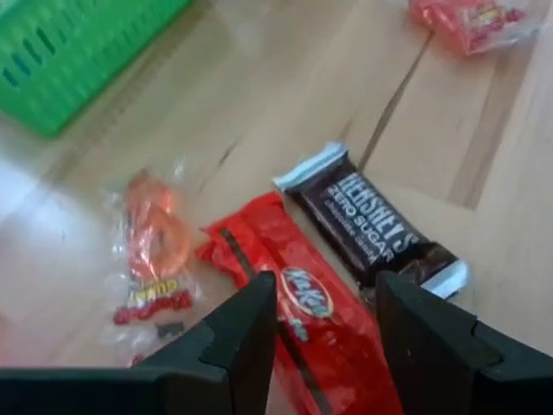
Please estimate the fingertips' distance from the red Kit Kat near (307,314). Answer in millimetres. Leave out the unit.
12
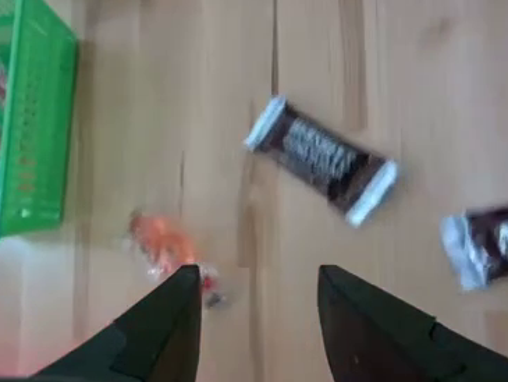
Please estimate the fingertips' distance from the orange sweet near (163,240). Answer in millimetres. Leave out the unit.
147
